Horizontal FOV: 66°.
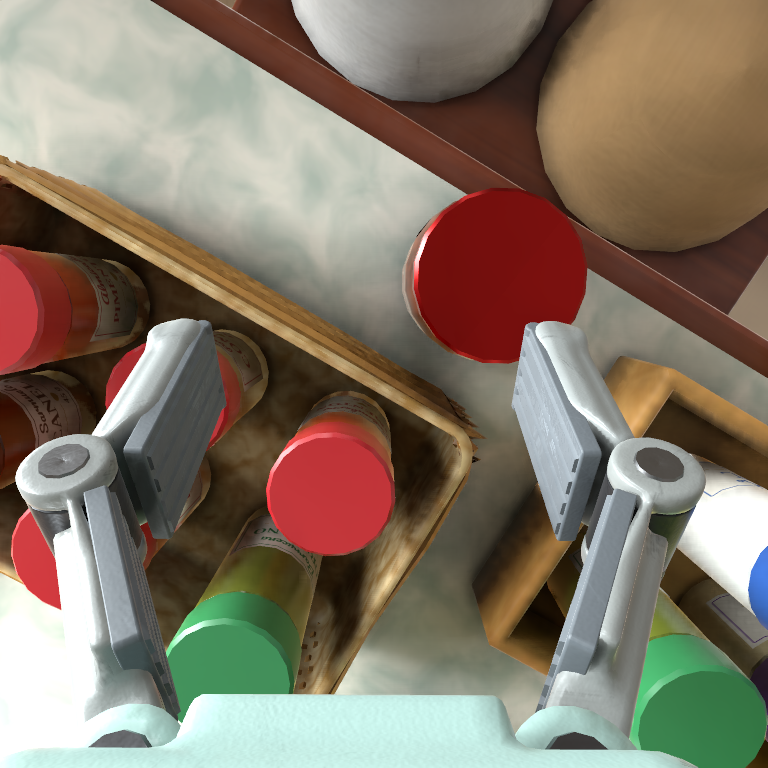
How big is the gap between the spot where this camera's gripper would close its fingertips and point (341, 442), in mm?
91

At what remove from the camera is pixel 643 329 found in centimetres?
32.7

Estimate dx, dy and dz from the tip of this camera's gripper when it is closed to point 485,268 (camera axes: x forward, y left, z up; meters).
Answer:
(0.092, -0.043, 0.045)

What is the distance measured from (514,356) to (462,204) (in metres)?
0.062

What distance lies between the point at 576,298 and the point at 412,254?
70 mm

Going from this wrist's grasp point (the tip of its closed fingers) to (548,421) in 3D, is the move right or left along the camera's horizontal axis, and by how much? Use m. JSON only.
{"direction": "right", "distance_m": 0.037}

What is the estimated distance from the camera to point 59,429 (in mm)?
289

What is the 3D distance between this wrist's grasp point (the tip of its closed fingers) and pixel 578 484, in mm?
52

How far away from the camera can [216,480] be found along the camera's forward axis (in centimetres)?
33.5

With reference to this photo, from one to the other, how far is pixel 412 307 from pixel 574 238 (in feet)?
0.235

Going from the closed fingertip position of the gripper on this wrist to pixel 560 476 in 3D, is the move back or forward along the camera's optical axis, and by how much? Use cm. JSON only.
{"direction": "back", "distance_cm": 2.6}

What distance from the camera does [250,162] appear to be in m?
0.313

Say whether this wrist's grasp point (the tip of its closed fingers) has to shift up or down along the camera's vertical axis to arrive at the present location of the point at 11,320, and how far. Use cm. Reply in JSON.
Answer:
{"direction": "up", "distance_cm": 2.3}

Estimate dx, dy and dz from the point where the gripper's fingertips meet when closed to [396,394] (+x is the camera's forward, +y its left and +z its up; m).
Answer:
(0.115, -0.009, -0.004)

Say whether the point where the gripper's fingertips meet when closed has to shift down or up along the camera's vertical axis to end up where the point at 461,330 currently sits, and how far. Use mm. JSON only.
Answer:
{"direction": "up", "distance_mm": 21}

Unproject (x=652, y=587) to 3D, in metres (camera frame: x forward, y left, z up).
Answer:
(0.088, -0.040, -0.030)

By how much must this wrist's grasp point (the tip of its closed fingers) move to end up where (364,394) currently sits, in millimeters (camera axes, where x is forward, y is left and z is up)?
(189, 7, -6)

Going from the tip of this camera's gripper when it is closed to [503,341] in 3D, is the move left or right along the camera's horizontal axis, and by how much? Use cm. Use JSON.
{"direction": "right", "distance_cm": 5.1}

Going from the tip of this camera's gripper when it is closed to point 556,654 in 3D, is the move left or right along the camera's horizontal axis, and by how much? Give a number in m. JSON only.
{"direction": "right", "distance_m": 0.027}

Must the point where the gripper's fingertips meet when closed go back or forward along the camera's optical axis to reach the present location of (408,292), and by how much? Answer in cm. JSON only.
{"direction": "forward", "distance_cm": 12.0}
